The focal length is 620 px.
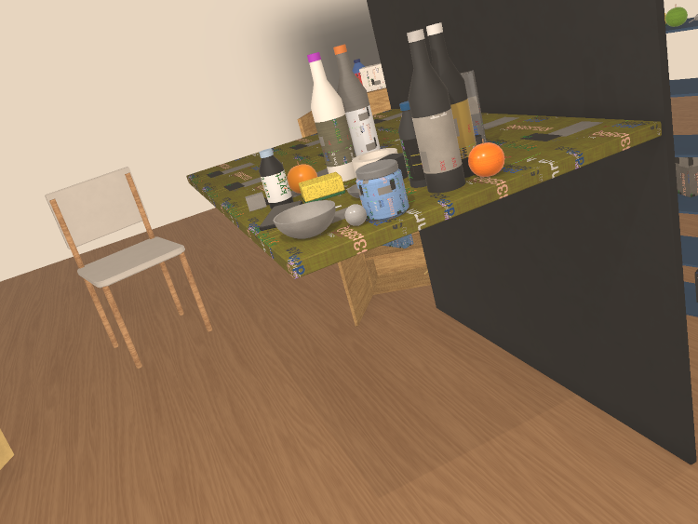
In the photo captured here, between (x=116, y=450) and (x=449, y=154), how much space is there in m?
1.80

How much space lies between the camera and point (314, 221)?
111.2cm

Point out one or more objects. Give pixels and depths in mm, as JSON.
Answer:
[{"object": "bottle", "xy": [330, 123], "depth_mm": 1447}, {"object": "jar", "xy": [382, 190], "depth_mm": 1108}, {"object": "block", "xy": [256, 201], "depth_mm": 1450}]

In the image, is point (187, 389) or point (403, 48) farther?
point (187, 389)

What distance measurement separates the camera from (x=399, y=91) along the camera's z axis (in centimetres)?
230.2

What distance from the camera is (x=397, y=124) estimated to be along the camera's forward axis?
2052mm

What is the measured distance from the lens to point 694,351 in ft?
6.55

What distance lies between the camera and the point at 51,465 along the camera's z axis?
2.34 meters

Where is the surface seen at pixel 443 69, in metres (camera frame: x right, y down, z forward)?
(0.183, -0.373, 1.196)

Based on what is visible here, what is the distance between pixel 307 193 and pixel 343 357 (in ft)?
4.21

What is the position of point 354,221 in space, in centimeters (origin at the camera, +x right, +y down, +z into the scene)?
(0.9, -7.3, 112.8)

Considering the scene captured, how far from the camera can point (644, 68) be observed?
4.156 feet

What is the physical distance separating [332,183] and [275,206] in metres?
0.14

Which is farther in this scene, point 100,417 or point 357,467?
point 100,417

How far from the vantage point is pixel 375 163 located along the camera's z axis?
1.15m

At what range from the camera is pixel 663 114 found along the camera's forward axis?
1266 millimetres

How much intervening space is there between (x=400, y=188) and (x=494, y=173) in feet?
0.69

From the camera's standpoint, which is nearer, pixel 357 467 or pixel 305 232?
pixel 305 232
